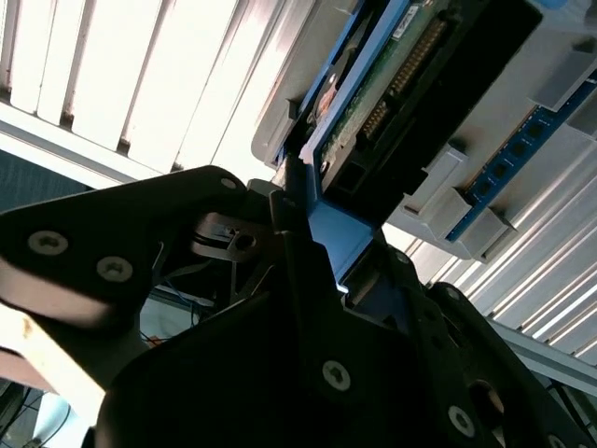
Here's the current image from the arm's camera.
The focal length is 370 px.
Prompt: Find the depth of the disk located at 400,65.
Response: around 10.1 cm

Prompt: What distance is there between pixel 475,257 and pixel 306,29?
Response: around 20.3 cm

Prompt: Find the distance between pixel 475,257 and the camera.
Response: around 28.2 cm

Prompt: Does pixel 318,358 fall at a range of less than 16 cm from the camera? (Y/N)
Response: Y

